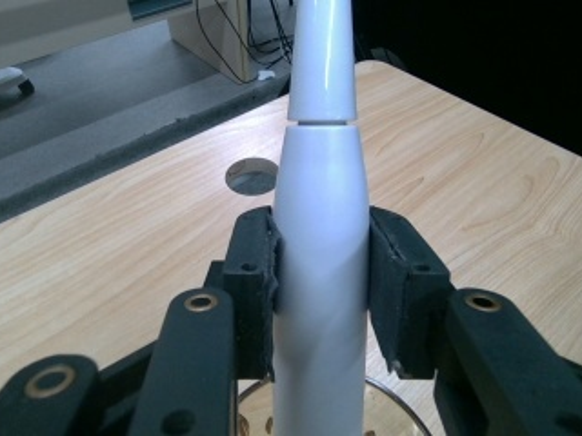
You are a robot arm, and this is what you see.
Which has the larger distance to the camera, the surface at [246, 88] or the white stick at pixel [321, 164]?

surface at [246, 88]

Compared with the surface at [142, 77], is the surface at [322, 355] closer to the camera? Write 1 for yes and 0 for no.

1

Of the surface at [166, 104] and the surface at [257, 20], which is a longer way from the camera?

surface at [257, 20]

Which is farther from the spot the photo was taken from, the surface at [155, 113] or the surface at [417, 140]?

surface at [155, 113]

